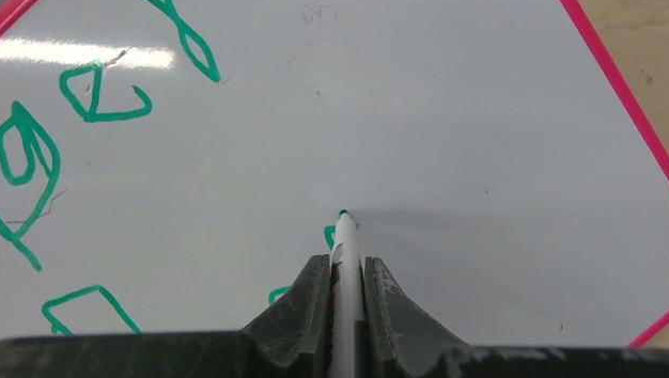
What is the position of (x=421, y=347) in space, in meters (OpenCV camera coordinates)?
(0.014, 0.026, 0.076)

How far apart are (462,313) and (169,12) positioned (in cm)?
17.5

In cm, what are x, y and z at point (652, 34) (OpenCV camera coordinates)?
(20.9, -10.1, 29.2)

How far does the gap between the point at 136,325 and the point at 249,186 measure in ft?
0.25

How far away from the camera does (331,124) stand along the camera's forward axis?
0.592 feet

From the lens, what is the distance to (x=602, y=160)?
202 mm

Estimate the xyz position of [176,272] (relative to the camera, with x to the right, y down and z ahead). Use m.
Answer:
(-0.063, 0.034, 0.189)

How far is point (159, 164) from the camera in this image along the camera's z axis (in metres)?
0.18

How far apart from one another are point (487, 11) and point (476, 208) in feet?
0.27

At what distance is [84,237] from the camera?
0.18 meters

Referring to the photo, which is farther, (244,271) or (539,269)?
(539,269)

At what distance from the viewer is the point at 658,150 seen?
0.667 feet

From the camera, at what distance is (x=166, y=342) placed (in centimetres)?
3.6

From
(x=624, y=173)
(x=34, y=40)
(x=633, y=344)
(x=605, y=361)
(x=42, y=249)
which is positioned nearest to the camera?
(x=605, y=361)

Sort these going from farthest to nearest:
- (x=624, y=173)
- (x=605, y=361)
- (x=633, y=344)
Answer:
1. (x=633, y=344)
2. (x=624, y=173)
3. (x=605, y=361)

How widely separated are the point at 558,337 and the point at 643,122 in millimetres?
110

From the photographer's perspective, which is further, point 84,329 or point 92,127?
point 84,329

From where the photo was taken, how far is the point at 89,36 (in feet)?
0.53

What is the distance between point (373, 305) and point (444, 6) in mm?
124

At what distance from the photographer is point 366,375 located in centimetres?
8.9

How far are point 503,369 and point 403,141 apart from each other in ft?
0.52

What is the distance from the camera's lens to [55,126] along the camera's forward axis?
16.8 cm

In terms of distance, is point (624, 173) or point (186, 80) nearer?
point (186, 80)
